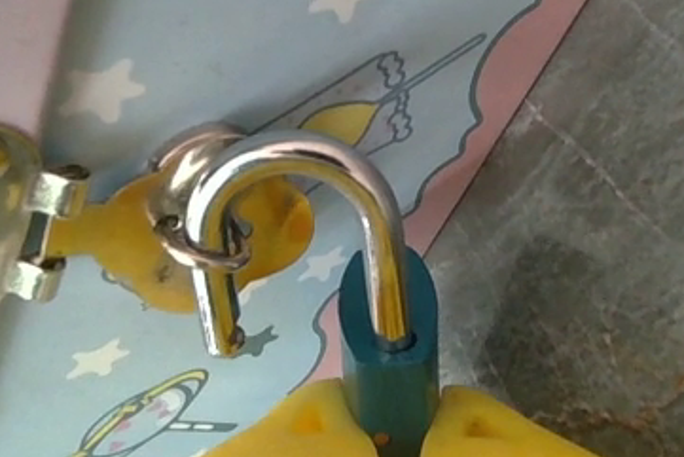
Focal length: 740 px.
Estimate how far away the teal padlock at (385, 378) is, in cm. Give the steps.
Physical span: about 1.0 cm
Endpoints: (345, 379), (438, 377)
Apparent span = sqrt((438 - 345)^2 + (379 - 377)^2) = 93 px
Depth = focal length * physical span / apparent span = 740 * 1.0 / 93 = 8.0 cm
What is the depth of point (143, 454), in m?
0.110
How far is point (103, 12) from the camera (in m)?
0.061
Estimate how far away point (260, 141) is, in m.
0.071
